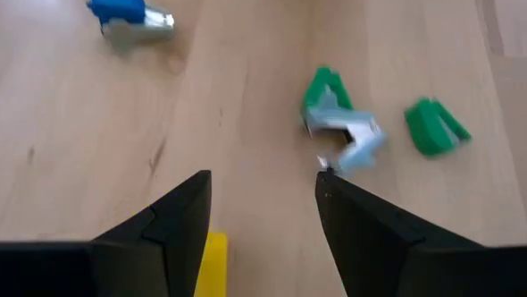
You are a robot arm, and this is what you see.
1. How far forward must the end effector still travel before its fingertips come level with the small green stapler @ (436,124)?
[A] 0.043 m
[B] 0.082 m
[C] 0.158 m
[B] 0.082 m
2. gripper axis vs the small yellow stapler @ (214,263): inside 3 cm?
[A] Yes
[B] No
[B] No
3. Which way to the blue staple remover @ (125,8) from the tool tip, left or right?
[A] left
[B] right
[A] left
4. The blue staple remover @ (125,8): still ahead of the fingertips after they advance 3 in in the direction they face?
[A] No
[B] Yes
[B] Yes
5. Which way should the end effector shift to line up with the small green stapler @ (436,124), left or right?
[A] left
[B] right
[B] right
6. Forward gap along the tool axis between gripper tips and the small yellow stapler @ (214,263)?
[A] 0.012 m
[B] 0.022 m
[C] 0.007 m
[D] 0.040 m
[B] 0.022 m
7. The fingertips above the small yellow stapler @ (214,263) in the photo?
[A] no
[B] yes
[B] yes
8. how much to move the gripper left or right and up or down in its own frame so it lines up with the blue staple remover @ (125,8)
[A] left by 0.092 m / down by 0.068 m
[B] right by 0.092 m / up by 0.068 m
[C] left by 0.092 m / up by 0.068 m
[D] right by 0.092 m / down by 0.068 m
[C] left by 0.092 m / up by 0.068 m
